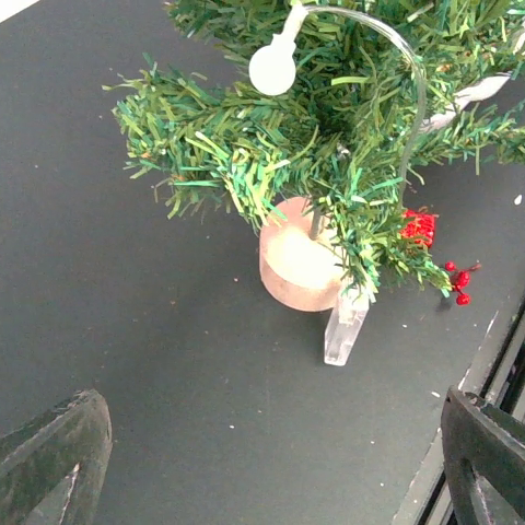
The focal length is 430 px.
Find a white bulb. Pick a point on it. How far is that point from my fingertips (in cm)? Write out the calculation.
Where the fingertips would meet: pixel (278, 414), depth ≈ 9.6 cm
White bulb: pixel (272, 68), depth ≈ 14.2 cm
Forward = object depth − fingertip depth = 14.2 − 9.6 = 4.6 cm
Right of the fingertips ≈ -0.2 cm
Down from the fingertips ≈ -9.9 cm
Total distance = √(forward² + right² + down²) = √(4.6² + (-0.2)² + (-9.9)²) = 10.9 cm
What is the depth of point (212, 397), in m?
0.351
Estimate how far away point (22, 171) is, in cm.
44.9
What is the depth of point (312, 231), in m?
0.357
